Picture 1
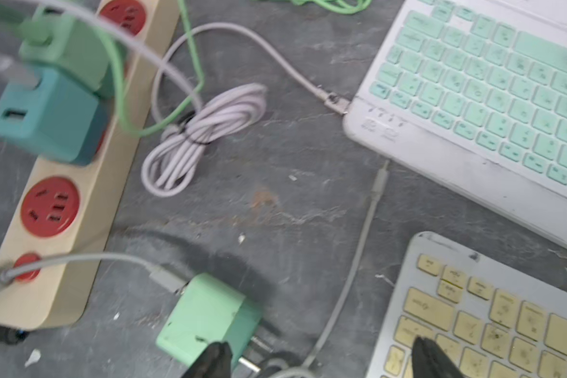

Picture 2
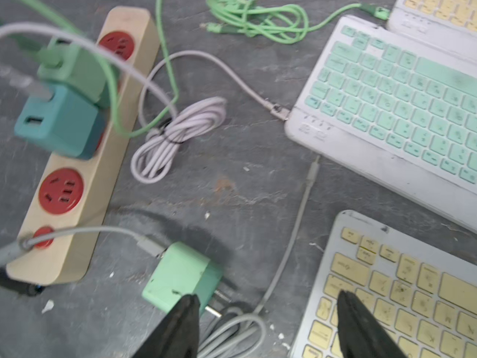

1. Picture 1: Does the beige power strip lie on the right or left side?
Left
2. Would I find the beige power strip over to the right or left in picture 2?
Left
